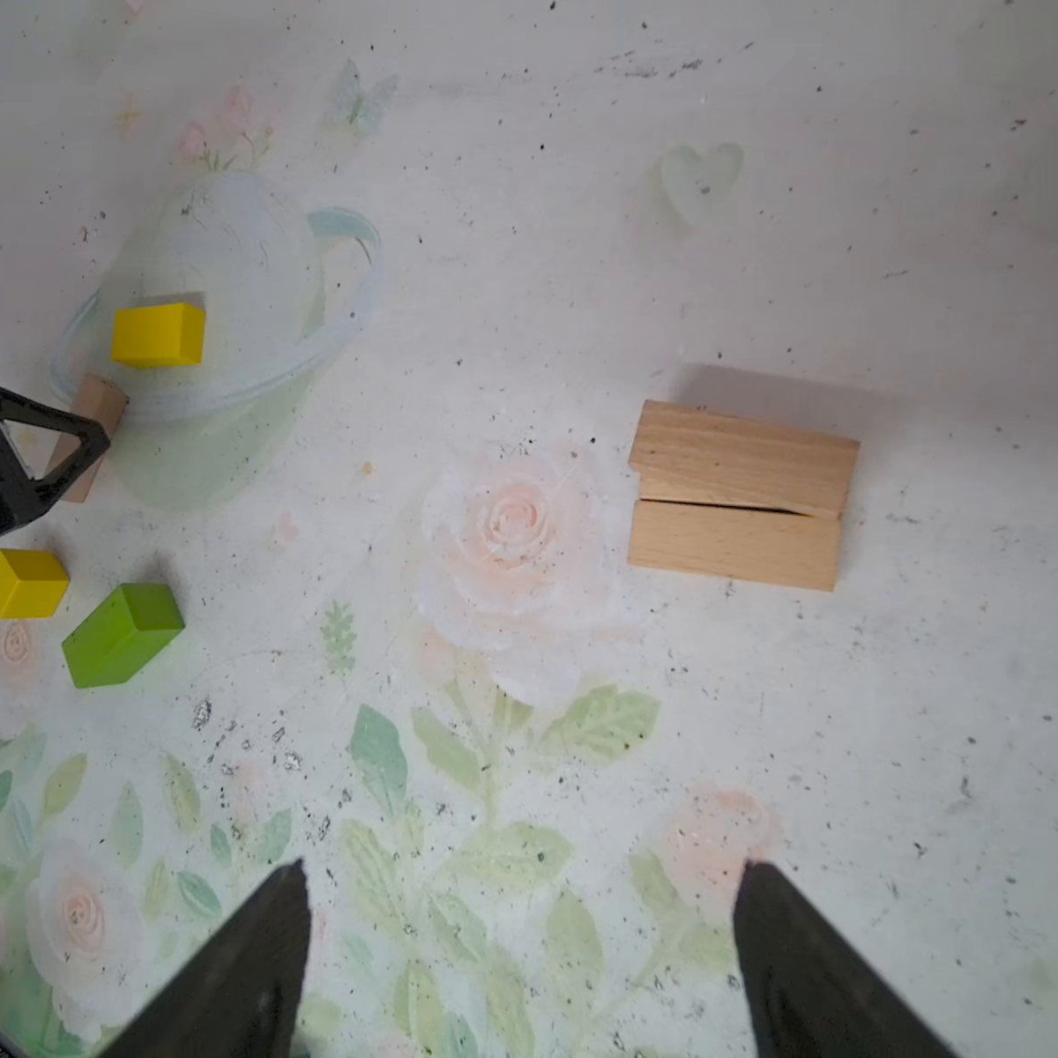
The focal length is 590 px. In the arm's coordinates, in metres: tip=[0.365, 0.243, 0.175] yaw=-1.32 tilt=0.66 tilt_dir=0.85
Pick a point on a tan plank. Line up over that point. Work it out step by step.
Tan plank: pixel (725, 541)
Going straight down, the gripper lands at: (676, 714)
Error right in the picture ≈ 0.023 m
Error up in the picture ≈ 0.064 m
Picture right, in the arm's axes = (cos(yaw), sin(yaw)) = (cos(-1.32), sin(-1.32)) = (0.248, -0.969)
Picture up, in the arm's axes = (-sin(yaw), cos(yaw)) = (0.969, 0.248)
Move = error right × picture right + error up × picture up = 0.023 × (0.248, -0.969) + 0.064 × (0.969, 0.248) = (0.068, -0.006) m
Target = tip + move = (0.365, 0.243) + (0.068, -0.006) = (0.433, 0.237) m
Length of the move = √(0.068² + (-0.006)²) = 0.068 m
Lined up before moving (within 0.02 m)? 0.068 ≥ 0.02, so no
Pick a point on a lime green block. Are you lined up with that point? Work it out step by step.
Lime green block: pixel (130, 626)
Going straight down, the gripper lands at: (676, 714)
Error right in the picture ≈ -0.287 m
Error up in the picture ≈ 0.031 m
Picture right, in the arm's axes = (cos(yaw), sin(yaw)) = (cos(-1.32), sin(-1.32)) = (0.248, -0.969)
Picture up, in the arm's axes = (-sin(yaw), cos(yaw)) = (0.969, 0.248)
Move = error right × picture right + error up × picture up = -0.287 × (0.248, -0.969) + 0.031 × (0.969, 0.248) = (-0.041, 0.286) m
Target = tip + move = (0.365, 0.243) + (-0.041, 0.286) = (0.324, 0.529) m
Length of the move = √((-0.041)² + 0.286²) = 0.289 m
Lined up (within 0.02 m)? 0.289 ≥ 0.02, so no
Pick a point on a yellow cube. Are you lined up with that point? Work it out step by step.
Yellow cube: pixel (25, 585)
Going straight down, the gripper lands at: (676, 714)
Error right in the picture ≈ -0.393 m
Error up in the picture ≈ 0.053 m
Picture right, in the arm's axes = (cos(yaw), sin(yaw)) = (cos(-1.32), sin(-1.32)) = (0.248, -0.969)
Picture up, in the arm's axes = (-sin(yaw), cos(yaw)) = (0.969, 0.248)
Move = error right × picture right + error up × picture up = -0.393 × (0.248, -0.969) + 0.053 × (0.969, 0.248) = (-0.046, 0.394) m
Target = tip + move = (0.365, 0.243) + (-0.046, 0.394) = (0.319, 0.637) m
Length of the move = √((-0.046)² + 0.394²) = 0.397 m
Lined up (within 0.02 m)? 0.397 ≥ 0.02, so no
